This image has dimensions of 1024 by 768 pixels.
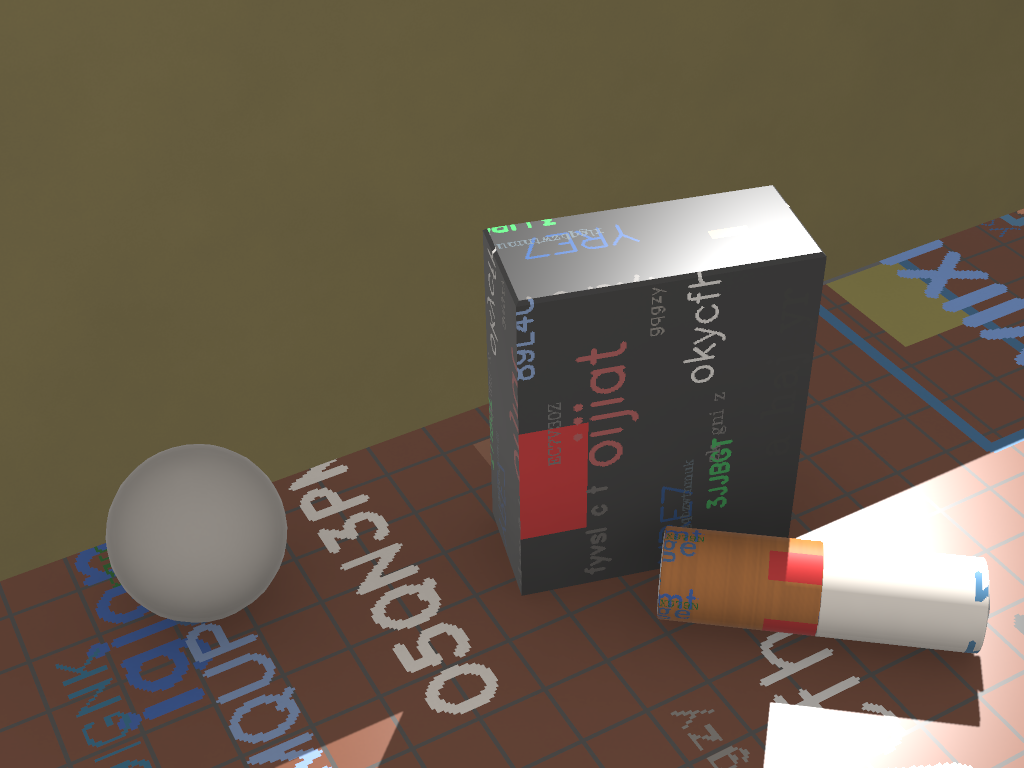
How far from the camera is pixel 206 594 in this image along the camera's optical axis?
1.056 ft

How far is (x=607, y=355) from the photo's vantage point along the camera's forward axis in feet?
1.011

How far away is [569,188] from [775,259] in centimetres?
31.2

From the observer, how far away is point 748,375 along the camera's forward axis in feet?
1.055

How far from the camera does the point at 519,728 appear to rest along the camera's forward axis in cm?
31.8

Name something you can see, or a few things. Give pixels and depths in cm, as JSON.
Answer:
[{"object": "box", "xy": [646, 378], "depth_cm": 31.5}, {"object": "ball", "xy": [196, 533], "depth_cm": 31.8}]

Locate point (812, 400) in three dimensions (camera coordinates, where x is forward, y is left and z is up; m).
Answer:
(0.401, -0.080, -0.004)

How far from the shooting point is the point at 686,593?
1.074 feet

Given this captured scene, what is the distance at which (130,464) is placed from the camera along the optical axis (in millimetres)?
577

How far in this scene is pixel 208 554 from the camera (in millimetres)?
318

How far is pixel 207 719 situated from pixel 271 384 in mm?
280

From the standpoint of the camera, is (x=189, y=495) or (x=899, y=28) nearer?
(x=189, y=495)

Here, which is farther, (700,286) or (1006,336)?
(1006,336)

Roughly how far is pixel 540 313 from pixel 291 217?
0.894 ft

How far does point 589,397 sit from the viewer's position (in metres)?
0.314

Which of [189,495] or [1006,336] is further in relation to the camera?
[1006,336]

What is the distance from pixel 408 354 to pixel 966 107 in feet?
0.968

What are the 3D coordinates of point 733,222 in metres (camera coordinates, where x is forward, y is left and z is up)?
(0.316, -0.047, 0.034)
